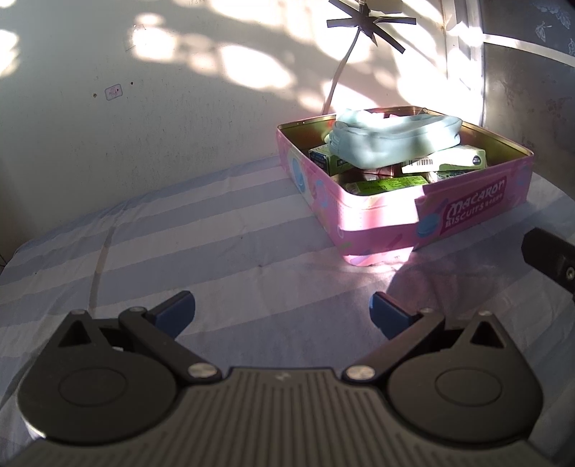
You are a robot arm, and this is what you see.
What's the camera depth reading for the white wall seen at [143, 108]? A rough figure will do.
Around 0.41 m.

Quick one: the striped bedsheet seen at [201, 230] or point [198, 284], which is farther out from the camera?
That would be the striped bedsheet seen at [201, 230].

How distant is point [95, 81] from point [203, 163]? A rough figure will do.
That's roughly 0.28 m.

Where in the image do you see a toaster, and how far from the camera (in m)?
I can't tell, because I don't see any toaster.

Find the depth of the pink macaron biscuit tin seen at [388, 223]. A rough figure will do.
Approximately 0.21 m.

Could you work out the distance between point [106, 146] and the pale blue pouch seen at [392, 138]? A rough figure will do.
My estimate is 0.49 m.

What is the distance between the camera and point [300, 235]? A rough figure will do.
Depth: 0.29 m.

